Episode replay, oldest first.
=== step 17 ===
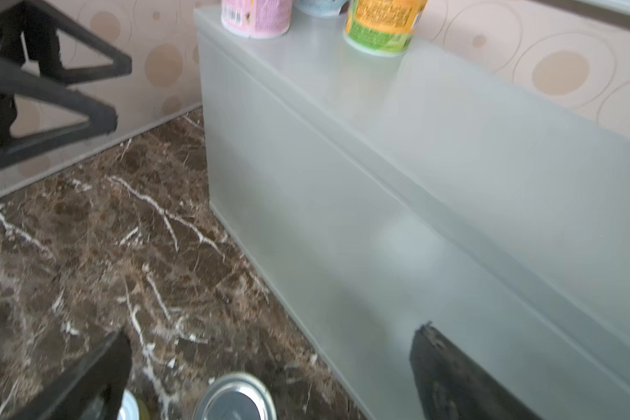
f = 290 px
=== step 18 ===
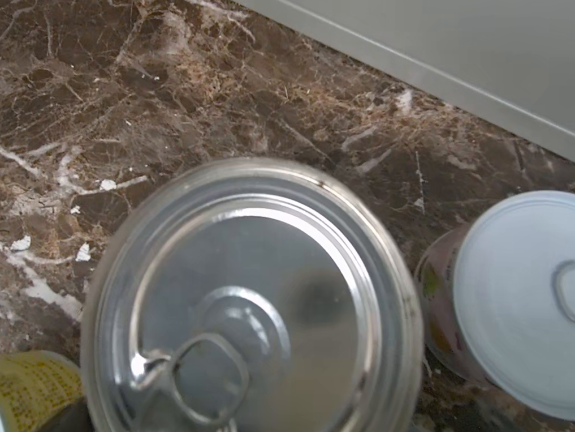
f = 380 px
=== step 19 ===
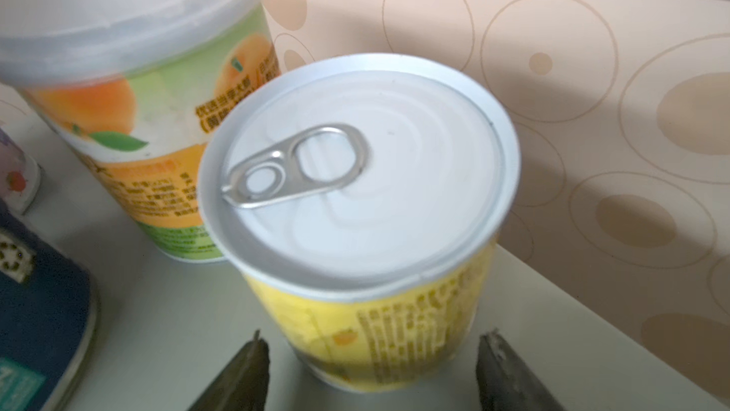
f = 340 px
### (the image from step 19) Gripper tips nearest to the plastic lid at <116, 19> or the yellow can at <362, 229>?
Of the plastic lid at <116, 19> and the yellow can at <362, 229>, the one with less distance to the fingertips is the yellow can.

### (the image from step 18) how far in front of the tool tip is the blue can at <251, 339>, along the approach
Counting only the direction the gripper points, the blue can at <251, 339> is ahead of the jaw tips by 1.1 cm.

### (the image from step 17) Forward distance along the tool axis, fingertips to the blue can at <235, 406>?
The along-axis distance from the fingertips to the blue can at <235, 406> works out to 10.7 cm.

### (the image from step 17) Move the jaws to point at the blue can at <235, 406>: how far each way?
The planar move that aligns the end effector with the blue can at <235, 406> is 3.7 cm to the left and 24.6 cm down.

